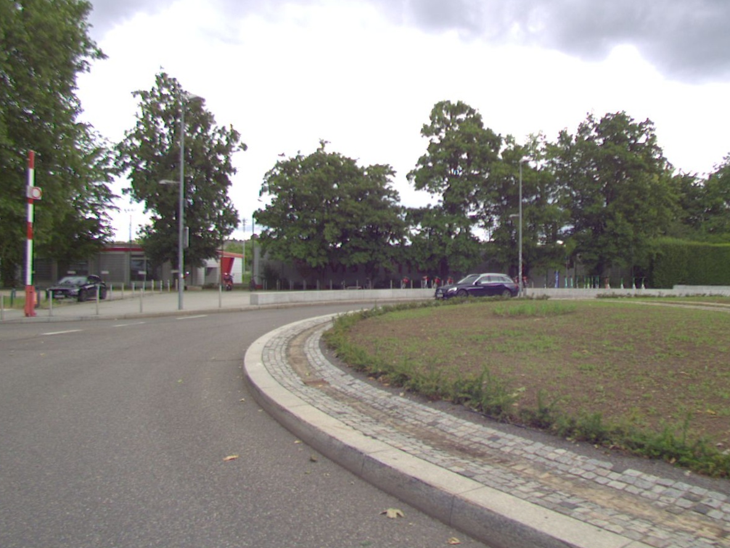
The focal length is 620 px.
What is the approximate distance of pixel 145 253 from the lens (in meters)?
51.6

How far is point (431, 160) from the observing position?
5033cm

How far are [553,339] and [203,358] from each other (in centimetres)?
655

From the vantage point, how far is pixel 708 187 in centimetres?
5800

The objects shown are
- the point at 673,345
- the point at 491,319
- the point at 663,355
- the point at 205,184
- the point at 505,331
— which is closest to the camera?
the point at 663,355

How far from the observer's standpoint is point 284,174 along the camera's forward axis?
50.1m

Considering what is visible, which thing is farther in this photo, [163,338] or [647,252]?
[647,252]

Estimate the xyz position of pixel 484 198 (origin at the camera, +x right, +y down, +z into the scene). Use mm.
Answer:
(9350, -5744, 47359)

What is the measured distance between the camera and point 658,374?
657 centimetres

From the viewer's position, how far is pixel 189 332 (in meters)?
17.9

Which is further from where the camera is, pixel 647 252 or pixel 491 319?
pixel 647 252

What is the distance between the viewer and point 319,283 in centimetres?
5035

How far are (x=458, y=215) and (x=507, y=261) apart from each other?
17.7 feet

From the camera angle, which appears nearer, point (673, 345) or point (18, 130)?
point (673, 345)

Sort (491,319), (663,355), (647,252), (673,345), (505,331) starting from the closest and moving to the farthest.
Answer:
(663,355) → (673,345) → (505,331) → (491,319) → (647,252)

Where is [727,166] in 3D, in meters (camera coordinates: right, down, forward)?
(36.88, -10.59, 59.18)

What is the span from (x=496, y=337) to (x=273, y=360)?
12.4ft

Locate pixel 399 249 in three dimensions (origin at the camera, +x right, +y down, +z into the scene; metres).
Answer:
(2.78, -1.95, 48.80)

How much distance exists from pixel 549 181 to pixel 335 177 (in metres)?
16.9

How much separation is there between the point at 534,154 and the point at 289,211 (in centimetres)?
1997

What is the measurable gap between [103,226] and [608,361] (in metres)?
51.5

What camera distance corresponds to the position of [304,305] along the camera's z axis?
2976 cm

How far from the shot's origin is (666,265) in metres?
47.2
